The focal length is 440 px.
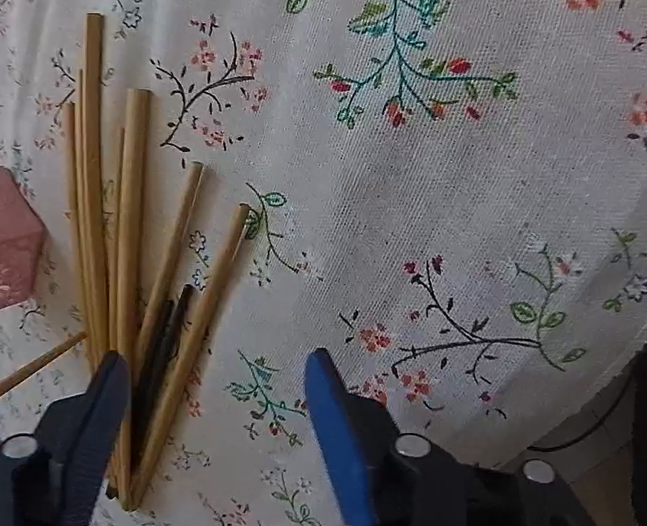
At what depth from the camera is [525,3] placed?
0.093m

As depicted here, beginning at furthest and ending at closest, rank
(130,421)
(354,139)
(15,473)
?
1. (130,421)
2. (354,139)
3. (15,473)

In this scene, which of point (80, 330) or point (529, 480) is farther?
point (80, 330)

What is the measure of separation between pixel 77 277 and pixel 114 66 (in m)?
0.112

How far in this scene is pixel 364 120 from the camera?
124 millimetres

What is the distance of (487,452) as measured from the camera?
0.132m

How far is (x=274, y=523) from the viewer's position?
18.8 centimetres

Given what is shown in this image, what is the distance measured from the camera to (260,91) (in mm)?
137

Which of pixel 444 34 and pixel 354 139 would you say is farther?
pixel 354 139

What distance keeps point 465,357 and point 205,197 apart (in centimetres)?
10.7

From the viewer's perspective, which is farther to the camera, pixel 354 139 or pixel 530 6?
pixel 354 139

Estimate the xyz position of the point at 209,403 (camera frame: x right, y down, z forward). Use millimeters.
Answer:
(-49, 63, 187)

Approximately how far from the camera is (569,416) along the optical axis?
11.9cm

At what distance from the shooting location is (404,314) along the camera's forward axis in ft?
0.441

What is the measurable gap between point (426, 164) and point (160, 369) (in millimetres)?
153

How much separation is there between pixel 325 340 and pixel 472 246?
0.194 feet

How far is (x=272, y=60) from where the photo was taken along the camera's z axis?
13.2 cm

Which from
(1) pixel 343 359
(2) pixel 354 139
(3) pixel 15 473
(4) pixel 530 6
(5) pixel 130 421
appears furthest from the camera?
(5) pixel 130 421

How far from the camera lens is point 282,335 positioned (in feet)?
0.513

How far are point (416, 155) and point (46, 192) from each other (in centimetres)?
20.1

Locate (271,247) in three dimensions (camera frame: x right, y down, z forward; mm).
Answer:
(-18, -5, 151)

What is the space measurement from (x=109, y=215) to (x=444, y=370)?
0.510 ft

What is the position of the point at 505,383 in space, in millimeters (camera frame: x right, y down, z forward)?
(56, 35, 122)
